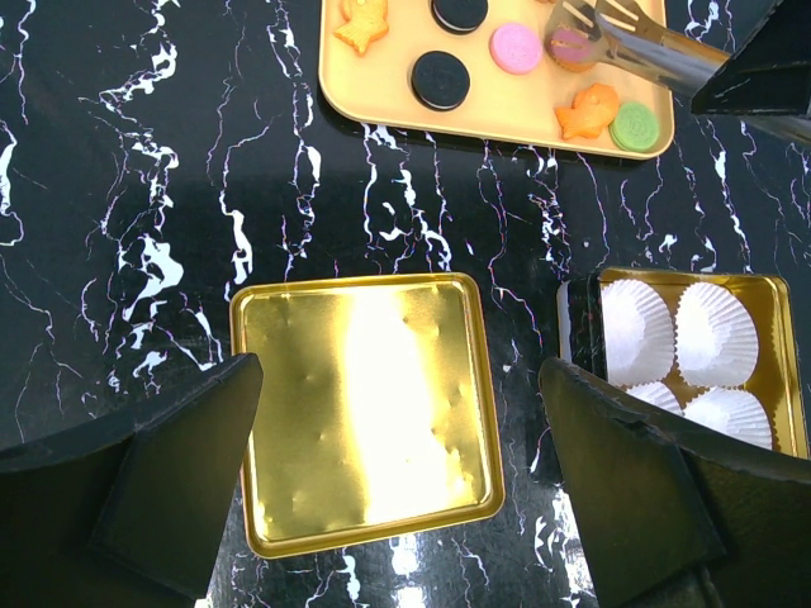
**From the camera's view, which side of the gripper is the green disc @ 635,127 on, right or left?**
right

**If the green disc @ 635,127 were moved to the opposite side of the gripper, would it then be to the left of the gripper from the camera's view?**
yes

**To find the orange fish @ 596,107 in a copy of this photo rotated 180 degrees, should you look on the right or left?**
left

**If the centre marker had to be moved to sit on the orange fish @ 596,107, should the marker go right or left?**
right

